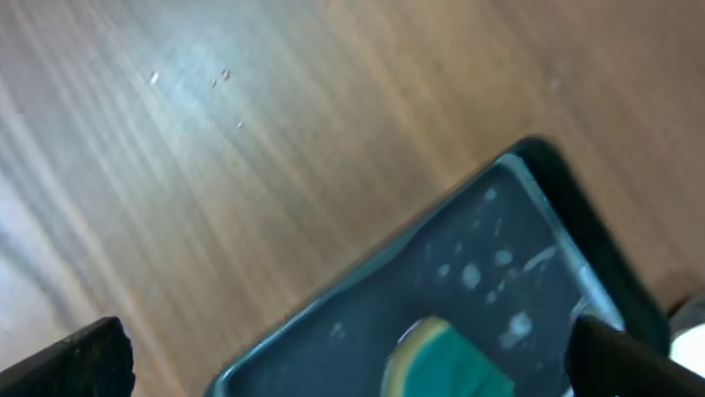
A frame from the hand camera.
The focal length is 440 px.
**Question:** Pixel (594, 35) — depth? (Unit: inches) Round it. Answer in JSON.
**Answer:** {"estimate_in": 14}

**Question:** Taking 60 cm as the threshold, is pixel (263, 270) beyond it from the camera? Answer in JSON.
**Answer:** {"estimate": false}

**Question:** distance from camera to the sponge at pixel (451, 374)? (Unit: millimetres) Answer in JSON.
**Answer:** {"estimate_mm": 266}

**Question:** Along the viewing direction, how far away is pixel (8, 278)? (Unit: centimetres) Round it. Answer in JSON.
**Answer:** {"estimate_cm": 23}

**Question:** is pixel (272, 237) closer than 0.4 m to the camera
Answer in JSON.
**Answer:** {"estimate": true}

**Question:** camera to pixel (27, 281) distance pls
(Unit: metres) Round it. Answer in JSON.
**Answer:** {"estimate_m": 0.23}

